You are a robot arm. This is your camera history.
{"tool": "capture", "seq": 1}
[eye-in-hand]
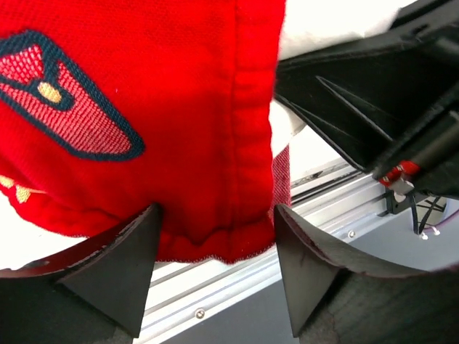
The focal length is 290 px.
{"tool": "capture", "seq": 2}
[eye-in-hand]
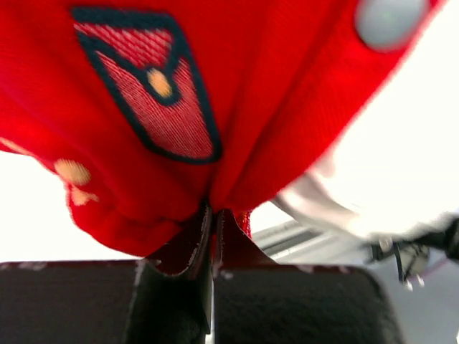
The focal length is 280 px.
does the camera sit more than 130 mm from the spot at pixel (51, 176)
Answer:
Yes.
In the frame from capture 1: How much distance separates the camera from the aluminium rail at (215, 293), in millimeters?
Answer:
About 341 mm.
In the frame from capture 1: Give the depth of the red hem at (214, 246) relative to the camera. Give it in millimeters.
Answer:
About 158 mm.
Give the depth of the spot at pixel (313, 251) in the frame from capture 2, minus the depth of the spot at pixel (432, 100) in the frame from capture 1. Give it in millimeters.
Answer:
280 mm.
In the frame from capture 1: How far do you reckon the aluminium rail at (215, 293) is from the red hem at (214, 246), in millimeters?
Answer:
About 211 mm.
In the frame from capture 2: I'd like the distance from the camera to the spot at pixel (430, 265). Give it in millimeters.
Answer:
About 507 mm.
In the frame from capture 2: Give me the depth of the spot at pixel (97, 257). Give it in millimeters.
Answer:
About 278 mm.
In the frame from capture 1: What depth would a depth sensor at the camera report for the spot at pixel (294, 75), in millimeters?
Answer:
About 141 mm.
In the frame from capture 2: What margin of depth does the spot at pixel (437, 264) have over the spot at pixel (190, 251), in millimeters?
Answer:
About 433 mm.
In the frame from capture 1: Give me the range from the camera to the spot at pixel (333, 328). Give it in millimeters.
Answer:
About 68 mm.
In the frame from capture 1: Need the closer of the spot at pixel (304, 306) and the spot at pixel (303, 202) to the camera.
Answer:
The spot at pixel (304, 306).
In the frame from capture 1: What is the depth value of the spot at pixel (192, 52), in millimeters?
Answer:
About 111 mm.
